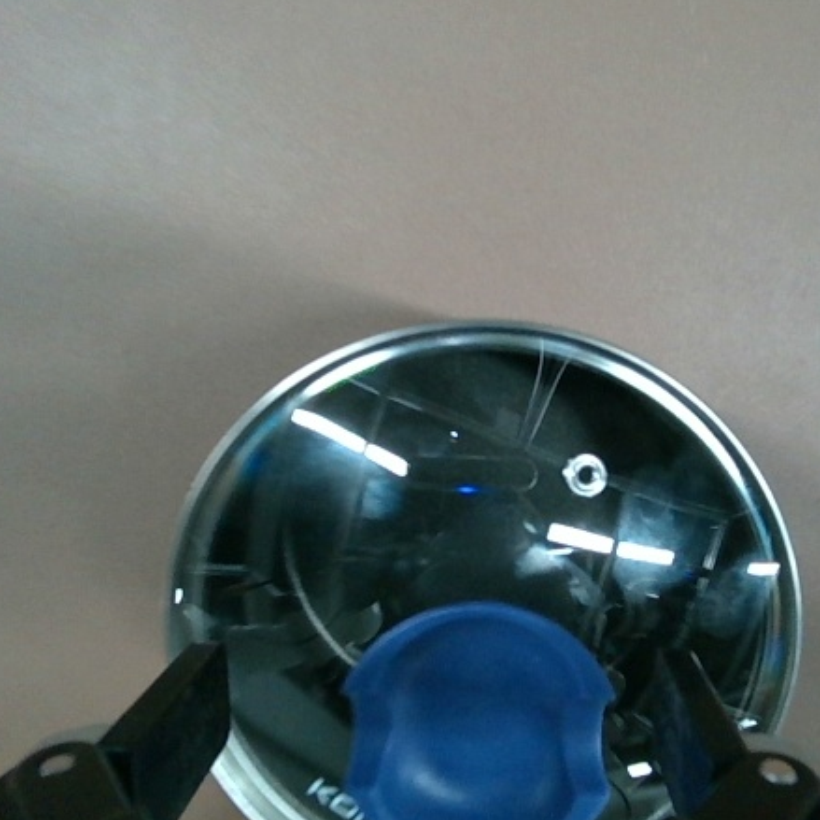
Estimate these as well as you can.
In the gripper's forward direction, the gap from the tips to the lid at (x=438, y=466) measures 3.4 centimetres.
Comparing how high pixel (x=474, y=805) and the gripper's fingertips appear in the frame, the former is lower.
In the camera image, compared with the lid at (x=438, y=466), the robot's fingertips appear lower.
